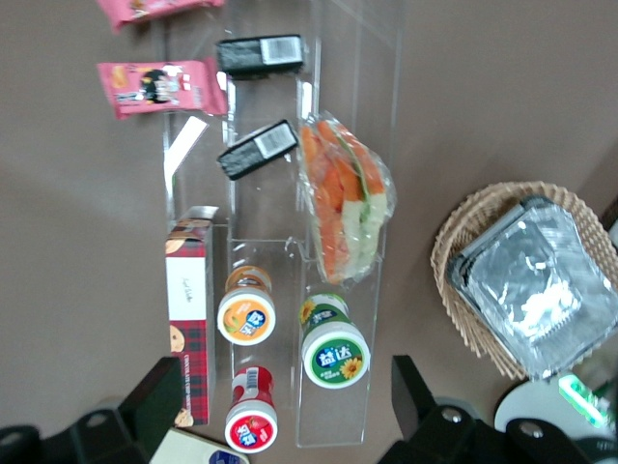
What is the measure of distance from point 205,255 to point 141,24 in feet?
0.920

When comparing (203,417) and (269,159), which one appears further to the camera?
(203,417)

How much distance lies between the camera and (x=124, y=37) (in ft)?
1.408

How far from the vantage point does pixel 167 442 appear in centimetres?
58.0

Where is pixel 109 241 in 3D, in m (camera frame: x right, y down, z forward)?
(-0.270, 0.011, 0.490)

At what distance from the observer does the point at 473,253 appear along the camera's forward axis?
465 millimetres

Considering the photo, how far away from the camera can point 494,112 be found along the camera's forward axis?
49.7 centimetres

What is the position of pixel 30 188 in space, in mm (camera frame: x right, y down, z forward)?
(-355, -56, 462)

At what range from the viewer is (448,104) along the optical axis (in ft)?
1.603

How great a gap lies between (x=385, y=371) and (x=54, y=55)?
0.618 meters

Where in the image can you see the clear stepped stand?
[338,96]

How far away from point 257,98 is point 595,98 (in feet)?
1.507

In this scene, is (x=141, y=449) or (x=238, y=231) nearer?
(x=141, y=449)

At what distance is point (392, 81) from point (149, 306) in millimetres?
448

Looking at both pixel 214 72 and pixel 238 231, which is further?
pixel 238 231

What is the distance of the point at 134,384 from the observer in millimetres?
550

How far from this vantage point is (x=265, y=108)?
0.467m

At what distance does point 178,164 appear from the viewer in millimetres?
473
